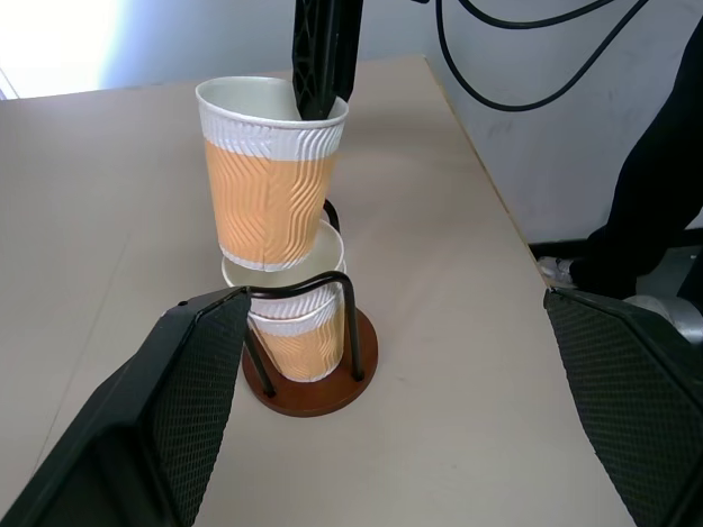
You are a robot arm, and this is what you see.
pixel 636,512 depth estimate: 7 centimetres
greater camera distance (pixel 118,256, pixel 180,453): Pixel 118,256
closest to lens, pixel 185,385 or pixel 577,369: Pixel 185,385
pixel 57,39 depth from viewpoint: 78 centimetres
